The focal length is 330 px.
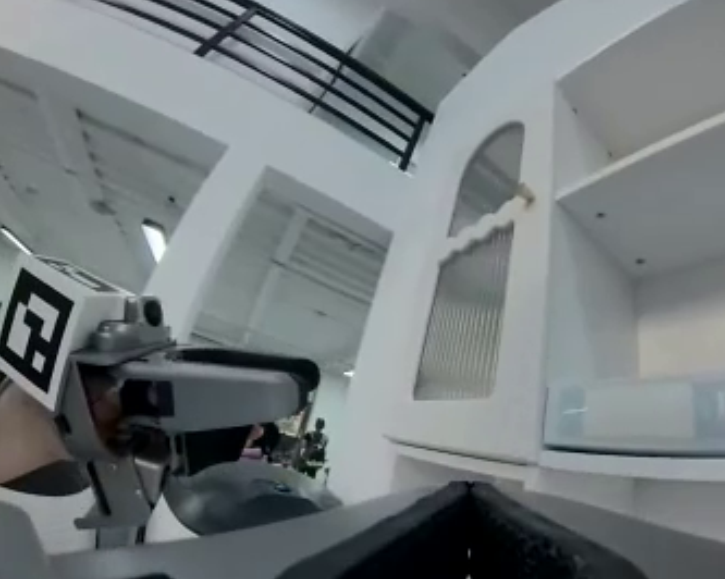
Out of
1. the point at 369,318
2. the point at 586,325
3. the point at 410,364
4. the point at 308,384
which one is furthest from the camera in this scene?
the point at 369,318

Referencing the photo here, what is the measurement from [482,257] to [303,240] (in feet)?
7.378

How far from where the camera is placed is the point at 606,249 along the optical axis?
0.391m

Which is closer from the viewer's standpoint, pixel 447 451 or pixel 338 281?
pixel 447 451

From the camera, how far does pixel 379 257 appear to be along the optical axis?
2.554 m

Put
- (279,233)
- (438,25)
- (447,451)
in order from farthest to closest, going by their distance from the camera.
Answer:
(438,25) > (279,233) > (447,451)

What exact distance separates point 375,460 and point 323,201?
53.18 inches

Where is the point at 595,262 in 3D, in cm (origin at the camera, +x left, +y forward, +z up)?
(-31.0, 37.1, 4.4)

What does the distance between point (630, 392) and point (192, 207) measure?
1.733 metres

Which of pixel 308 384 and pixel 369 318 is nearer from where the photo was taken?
pixel 308 384

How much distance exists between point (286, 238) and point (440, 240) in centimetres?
217.0

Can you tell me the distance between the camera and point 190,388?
175 millimetres

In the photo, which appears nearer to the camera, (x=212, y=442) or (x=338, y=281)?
(x=212, y=442)

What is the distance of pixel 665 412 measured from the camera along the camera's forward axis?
15.1 cm

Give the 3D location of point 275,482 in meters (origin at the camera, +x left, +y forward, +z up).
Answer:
(0.256, 0.826, -0.495)

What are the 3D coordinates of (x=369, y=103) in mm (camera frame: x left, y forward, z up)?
(17, 2477, 1438)

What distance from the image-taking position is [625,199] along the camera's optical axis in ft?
1.016

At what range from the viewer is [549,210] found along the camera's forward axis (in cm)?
35.3

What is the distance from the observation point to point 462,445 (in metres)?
0.333

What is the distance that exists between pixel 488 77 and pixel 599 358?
1.997m

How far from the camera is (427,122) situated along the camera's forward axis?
8.353 feet

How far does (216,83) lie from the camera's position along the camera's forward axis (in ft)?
5.602

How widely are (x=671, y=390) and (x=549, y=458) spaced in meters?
0.124
